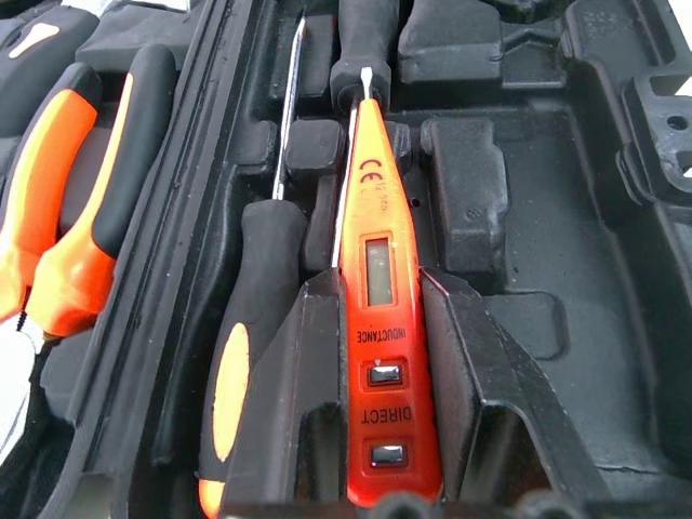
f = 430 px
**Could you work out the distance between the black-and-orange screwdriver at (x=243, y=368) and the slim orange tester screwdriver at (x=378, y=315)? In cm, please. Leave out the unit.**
3.7

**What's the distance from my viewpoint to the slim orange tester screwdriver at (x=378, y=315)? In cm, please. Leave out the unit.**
8.7

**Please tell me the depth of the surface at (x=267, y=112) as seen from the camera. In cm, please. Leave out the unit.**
14.9

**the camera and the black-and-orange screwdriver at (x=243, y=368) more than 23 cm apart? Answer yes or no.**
no

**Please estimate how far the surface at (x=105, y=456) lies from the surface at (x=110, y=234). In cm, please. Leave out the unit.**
5.9

